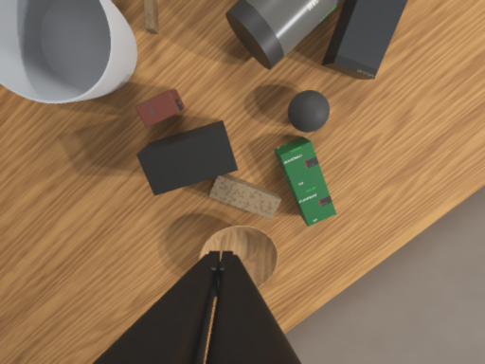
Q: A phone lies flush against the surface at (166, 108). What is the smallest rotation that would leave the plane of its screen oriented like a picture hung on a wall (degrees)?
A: 90 deg
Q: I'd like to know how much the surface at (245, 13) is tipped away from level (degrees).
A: 35 deg
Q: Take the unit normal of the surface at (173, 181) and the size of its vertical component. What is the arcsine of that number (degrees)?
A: 90 deg
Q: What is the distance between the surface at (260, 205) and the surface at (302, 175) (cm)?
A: 5.8 cm
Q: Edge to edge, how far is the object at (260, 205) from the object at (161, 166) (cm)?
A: 1.0 cm
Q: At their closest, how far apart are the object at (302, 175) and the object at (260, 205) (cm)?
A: 1.5 cm
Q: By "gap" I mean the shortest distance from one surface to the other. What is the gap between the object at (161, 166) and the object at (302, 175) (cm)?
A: 4.7 cm
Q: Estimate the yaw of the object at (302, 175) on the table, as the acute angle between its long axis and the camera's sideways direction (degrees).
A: 66 deg
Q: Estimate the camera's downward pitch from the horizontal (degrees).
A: 70 deg
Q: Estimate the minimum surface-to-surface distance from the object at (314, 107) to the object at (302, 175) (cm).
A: 0.8 cm
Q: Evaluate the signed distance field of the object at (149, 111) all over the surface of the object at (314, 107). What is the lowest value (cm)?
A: 10.7 cm
